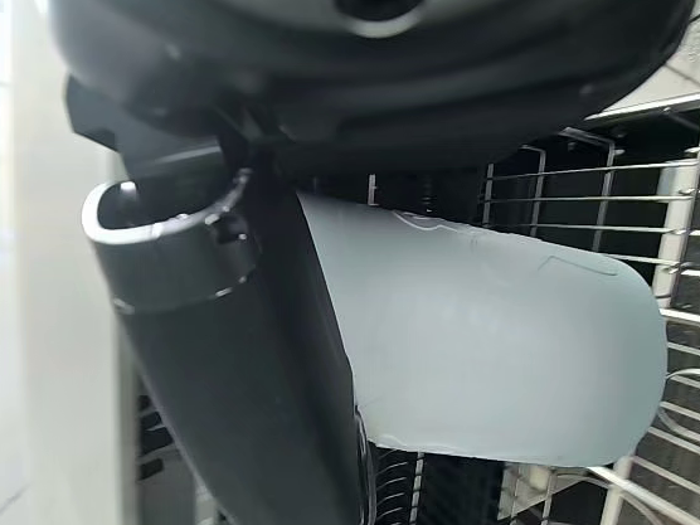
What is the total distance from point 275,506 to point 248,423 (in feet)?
0.065

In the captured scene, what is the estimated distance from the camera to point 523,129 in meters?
0.061

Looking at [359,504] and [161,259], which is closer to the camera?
[161,259]

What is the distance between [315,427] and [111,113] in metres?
0.056

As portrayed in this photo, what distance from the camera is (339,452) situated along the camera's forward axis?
0.231ft

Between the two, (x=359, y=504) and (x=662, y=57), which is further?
(x=359, y=504)

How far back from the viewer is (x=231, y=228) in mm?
53

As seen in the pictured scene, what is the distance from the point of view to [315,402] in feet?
0.212

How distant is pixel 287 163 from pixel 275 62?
0.018 metres

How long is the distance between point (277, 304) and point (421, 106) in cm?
3.5

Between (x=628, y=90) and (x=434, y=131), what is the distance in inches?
1.10

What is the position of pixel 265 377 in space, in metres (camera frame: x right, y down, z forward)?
(-0.014, 0.018, 0.060)

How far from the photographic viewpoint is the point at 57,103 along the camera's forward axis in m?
0.175

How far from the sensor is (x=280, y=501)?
68mm

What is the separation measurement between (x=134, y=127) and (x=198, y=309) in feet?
0.085

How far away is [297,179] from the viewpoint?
0.074 metres

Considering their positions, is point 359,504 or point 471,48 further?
point 359,504

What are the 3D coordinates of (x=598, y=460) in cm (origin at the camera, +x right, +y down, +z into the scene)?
(7.9, 6.3, 11.5)

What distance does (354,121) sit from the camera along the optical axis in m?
0.056

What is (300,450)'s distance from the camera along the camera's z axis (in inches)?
2.56

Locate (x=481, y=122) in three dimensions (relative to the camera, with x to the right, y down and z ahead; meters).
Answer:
(0.020, -0.021, 0.059)
